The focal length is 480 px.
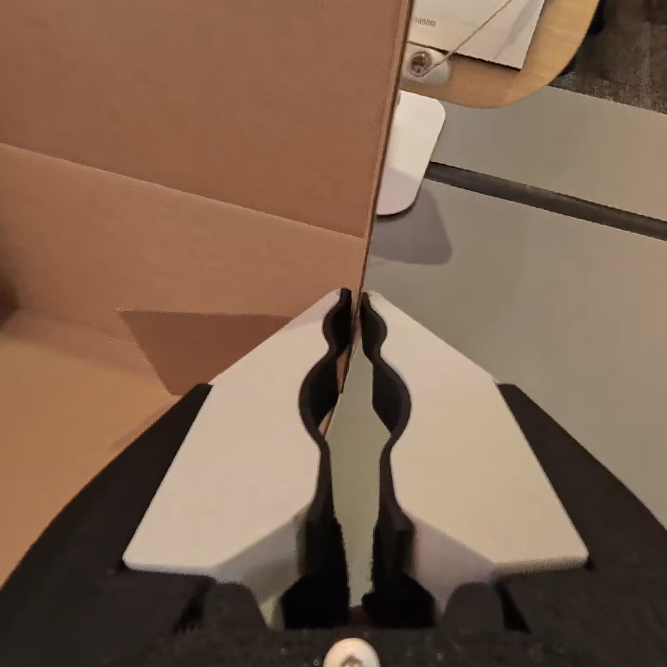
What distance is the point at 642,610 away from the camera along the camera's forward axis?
5.5 centimetres

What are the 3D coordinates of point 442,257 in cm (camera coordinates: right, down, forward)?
(8.4, -5.5, 35.1)

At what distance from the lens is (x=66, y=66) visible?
192 mm

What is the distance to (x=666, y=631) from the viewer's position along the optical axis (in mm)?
53

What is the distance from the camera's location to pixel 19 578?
64 millimetres

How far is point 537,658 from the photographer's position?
1.90 inches

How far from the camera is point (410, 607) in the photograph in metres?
0.231

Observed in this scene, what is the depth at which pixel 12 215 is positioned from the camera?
0.265 meters

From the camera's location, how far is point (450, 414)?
0.086 m

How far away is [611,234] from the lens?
37.0 centimetres
